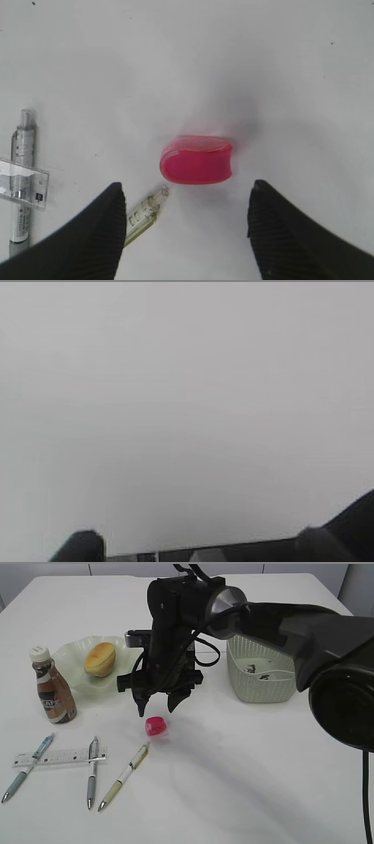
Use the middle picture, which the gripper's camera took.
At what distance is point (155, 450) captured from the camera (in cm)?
31.0

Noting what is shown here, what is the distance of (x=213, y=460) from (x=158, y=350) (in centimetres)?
6.1

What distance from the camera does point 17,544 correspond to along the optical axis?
0.307 meters

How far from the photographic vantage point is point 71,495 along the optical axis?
1.009ft

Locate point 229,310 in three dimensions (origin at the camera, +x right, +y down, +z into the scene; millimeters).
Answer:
(21, -55, 309)

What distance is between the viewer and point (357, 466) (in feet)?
1.057

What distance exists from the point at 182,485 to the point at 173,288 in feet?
0.318

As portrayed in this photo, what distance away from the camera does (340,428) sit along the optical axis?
12.58 inches

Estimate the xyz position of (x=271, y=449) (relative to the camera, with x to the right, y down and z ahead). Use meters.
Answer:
(0.042, 0.013, 0.316)

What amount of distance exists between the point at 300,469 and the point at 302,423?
2.3cm

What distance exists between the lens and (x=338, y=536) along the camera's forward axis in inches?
12.75

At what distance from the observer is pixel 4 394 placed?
0.300 meters

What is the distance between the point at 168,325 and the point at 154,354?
1.5 centimetres

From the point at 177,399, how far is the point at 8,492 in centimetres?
9.3

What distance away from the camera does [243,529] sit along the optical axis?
1.046ft

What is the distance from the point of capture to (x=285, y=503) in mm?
320

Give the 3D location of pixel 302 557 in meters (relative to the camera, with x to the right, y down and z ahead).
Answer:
(0.020, 0.023, 0.108)

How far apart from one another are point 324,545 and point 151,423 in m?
0.205
